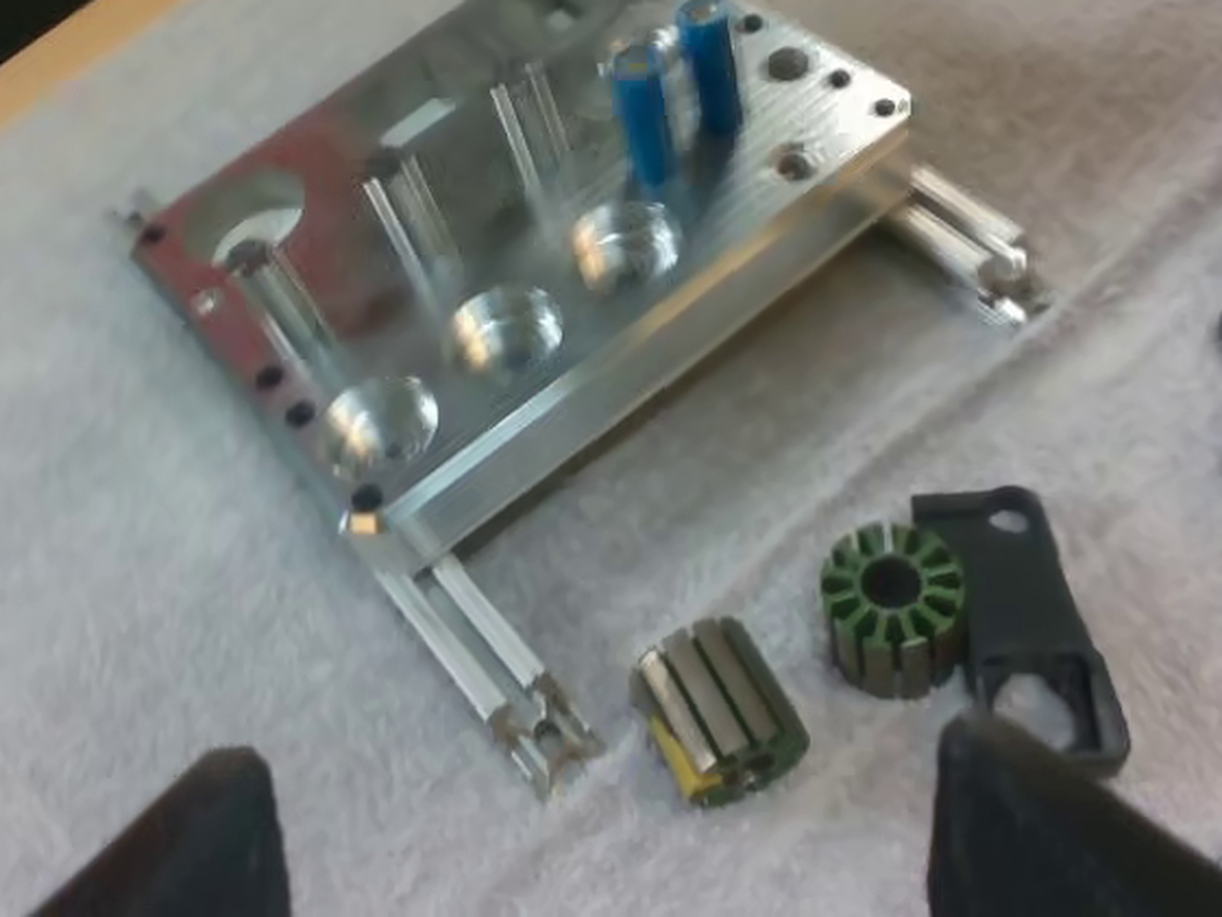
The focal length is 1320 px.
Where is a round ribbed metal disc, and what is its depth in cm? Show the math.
Location: (889, 578)
Opposite edges: (893, 523), (893, 695)
Size in pixels = 695 - 523 = 172 px
True size: about 5.0 cm
Distance = focal length * true size / size in pixels = 1320 * 5.0 / 172 = 38.4 cm
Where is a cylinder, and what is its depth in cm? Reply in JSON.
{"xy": [706, 25], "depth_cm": 42.2}
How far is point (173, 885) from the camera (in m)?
0.082
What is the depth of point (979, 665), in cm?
37.5
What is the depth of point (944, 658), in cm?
37.3
